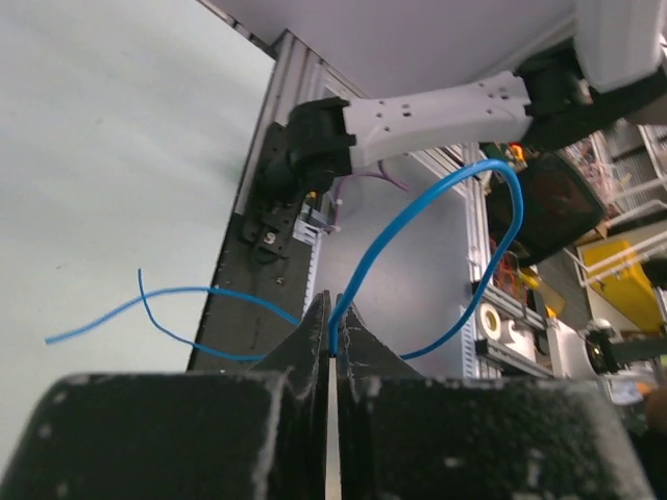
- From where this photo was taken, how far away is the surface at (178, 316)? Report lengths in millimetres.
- 413 mm.
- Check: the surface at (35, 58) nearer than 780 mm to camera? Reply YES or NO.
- YES.
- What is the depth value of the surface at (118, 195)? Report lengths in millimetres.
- 412 mm.
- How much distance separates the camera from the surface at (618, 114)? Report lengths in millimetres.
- 399 mm.
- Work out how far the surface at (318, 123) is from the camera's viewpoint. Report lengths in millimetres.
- 438 mm.
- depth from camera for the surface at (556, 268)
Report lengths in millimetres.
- 3240 mm.
